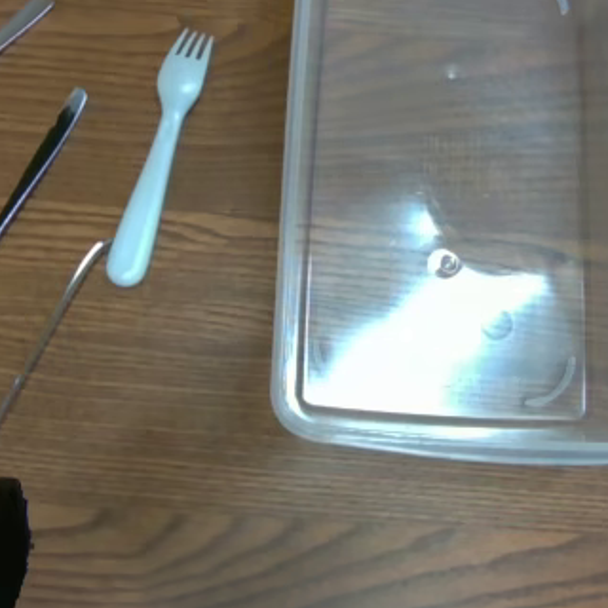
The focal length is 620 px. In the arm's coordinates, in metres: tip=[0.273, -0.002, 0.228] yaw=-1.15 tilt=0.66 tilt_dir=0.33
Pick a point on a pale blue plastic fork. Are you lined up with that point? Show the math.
Pale blue plastic fork: pixel (152, 158)
Spot straight below the gripper: (296, 445)
Error right in the picture ≈ -0.085 m
Error up in the picture ≈ 0.157 m
Picture right, in the arm's axes = (cos(yaw), sin(yaw)) = (cos(-1.15), sin(-1.15)) = (0.408, -0.913)
Picture up, in the arm's axes = (-sin(yaw), cos(yaw)) = (0.913, 0.408)
Move = error right × picture right + error up × picture up = -0.085 × (0.408, -0.913) + 0.157 × (0.913, 0.408) = (0.109, 0.142) m
New position = tip + move = (0.273, -0.002) + (0.109, 0.142) = (0.382, 0.140) m
Length of the move = √(0.109² + 0.142²) = 0.179 m
Lined up (within 0.02 m)? 0.179 ≥ 0.02, so no
